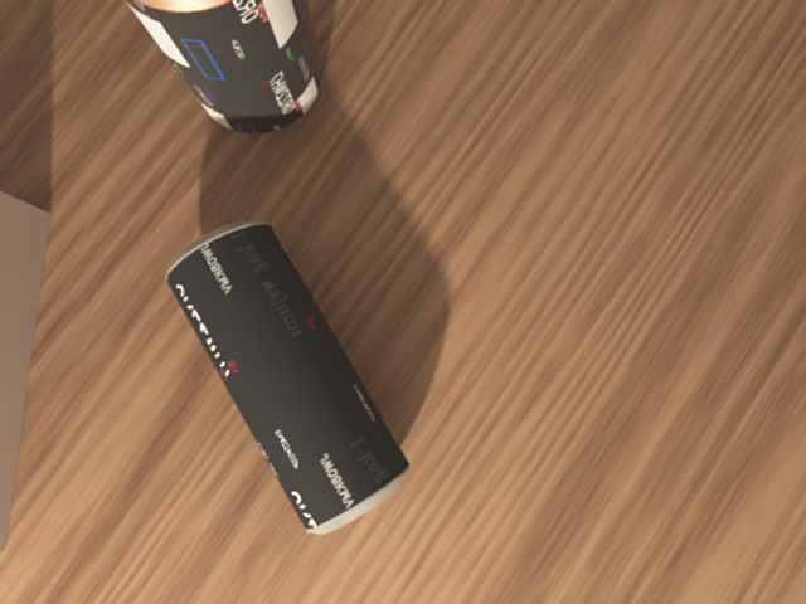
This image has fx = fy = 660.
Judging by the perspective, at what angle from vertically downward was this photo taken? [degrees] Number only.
6
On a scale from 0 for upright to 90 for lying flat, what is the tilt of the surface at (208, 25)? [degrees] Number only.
0
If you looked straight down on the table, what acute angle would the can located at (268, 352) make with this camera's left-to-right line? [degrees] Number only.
59
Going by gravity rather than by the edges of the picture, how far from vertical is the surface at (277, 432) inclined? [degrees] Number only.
62
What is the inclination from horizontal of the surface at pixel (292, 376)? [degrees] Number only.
10
